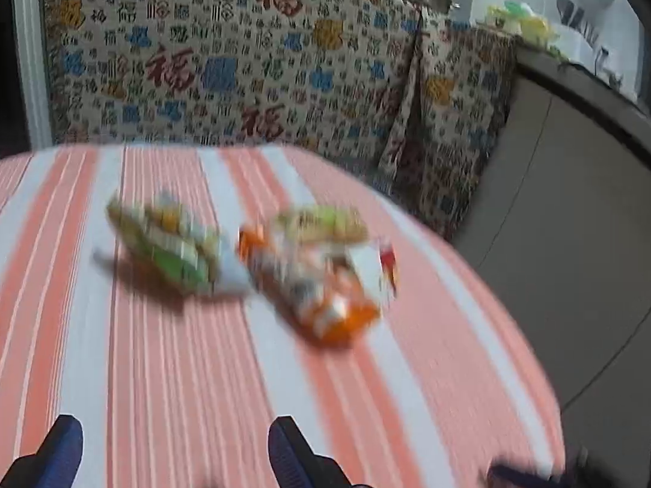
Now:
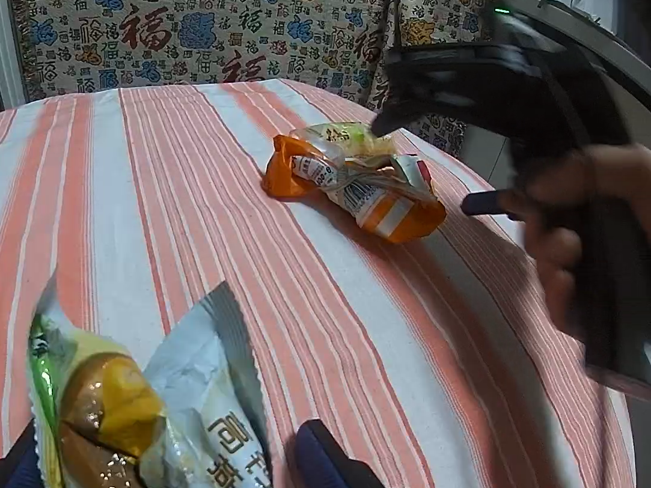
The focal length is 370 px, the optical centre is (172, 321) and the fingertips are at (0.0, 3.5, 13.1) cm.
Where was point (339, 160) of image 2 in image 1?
[291, 255]
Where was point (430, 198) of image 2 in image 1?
[370, 299]
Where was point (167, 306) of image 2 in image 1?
[114, 378]
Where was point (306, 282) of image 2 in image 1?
[232, 371]
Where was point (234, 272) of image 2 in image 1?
[173, 353]
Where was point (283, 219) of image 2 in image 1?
[232, 306]
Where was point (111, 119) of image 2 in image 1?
[110, 181]
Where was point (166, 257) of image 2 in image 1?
[122, 334]
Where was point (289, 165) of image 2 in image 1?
[246, 256]
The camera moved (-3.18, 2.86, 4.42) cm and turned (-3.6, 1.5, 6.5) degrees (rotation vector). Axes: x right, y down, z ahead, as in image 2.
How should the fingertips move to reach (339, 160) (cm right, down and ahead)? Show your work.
In image 1: (291, 255)
Lens distortion: too large to triangulate
Estimated depth ≈ 18.8 cm
Right of the camera ≈ 9.9 cm
Down from the camera ≈ -9.5 cm
Offset = (right, down, depth) - fingertips = (9.9, -9.5, 18.8) - (0.0, 3.5, 13.1) = (9.9, -13.0, 5.7) cm
Is that point where the fingertips would close? no
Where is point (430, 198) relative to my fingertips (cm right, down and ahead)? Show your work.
In image 1: (370, 299)
Lens distortion: too large to triangulate
Estimated depth ≈ 15.7 cm
Right of the camera ≈ 14.0 cm
Down from the camera ≈ -6.7 cm
Offset = (right, down, depth) - fingertips = (14.0, -6.7, 15.7) - (0.0, 3.5, 13.1) = (14.0, -10.2, 2.6) cm
Is that point where the fingertips would close? no
